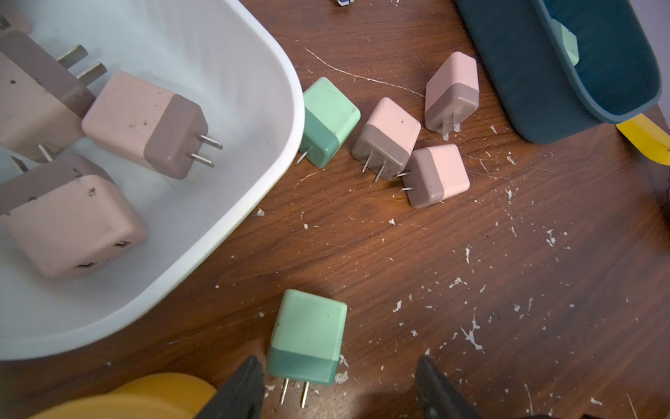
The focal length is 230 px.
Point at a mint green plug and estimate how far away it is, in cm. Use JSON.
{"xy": [308, 337], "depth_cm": 13.7}
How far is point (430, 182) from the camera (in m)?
0.184
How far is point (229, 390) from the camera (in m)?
0.073
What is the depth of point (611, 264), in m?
0.284
